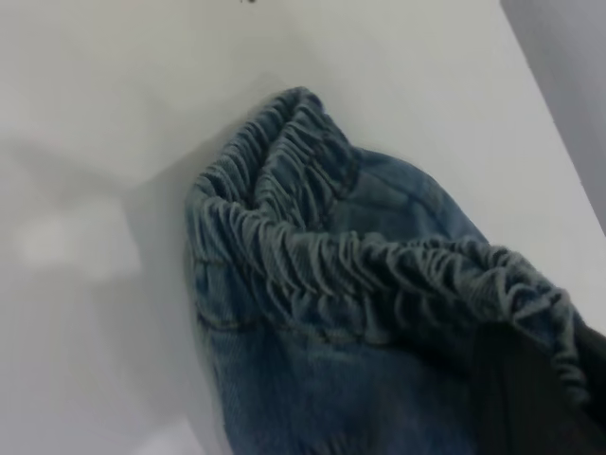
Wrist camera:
depth of pixel column 1, row 384
(in mm) Leave out the unit. -> 181
Tell me how far into the scene pixel column 454, row 136 sits, measured from the camera. (in mm) Leave out the unit. -> 342
Need depth of pixel column 472, row 31 from the camera. (in mm) Leave out the unit. -> 364
For pixel column 542, row 164 and pixel column 62, row 81, how much farther from the camera is the first? (in mm) Leave out the unit. -> 199
Depth to pixel column 36, row 88, please. (in mm) Leave out the unit. -> 196
